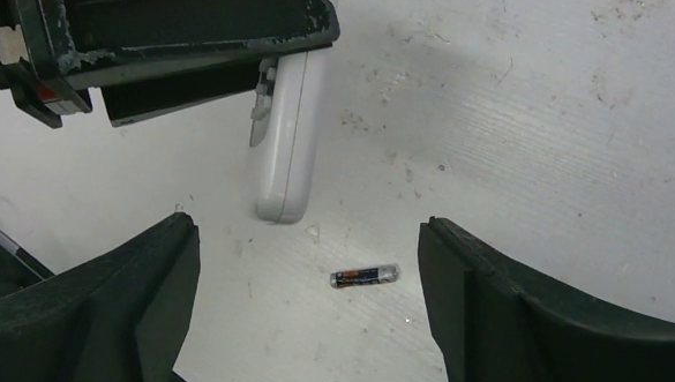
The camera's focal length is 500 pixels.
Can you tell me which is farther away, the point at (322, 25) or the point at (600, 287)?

point at (600, 287)

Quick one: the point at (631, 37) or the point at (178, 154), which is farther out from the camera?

point at (178, 154)

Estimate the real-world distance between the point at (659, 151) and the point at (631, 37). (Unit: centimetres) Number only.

7

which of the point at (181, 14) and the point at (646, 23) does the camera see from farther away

point at (646, 23)

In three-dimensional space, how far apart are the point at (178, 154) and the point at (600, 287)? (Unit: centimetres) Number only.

30

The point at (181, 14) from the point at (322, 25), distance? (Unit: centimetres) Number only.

4

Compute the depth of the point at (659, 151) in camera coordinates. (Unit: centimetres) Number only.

27

